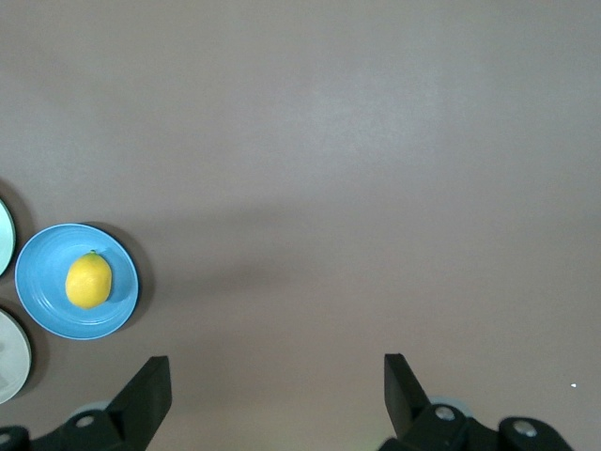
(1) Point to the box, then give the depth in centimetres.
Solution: Not in view
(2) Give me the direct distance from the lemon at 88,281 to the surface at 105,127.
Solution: 24.1 cm
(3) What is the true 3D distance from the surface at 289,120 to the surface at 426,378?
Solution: 50.6 cm
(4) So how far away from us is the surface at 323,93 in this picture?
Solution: 56.4 cm
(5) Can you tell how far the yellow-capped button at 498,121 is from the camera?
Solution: Not in frame
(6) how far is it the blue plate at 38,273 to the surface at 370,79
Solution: 61.7 cm
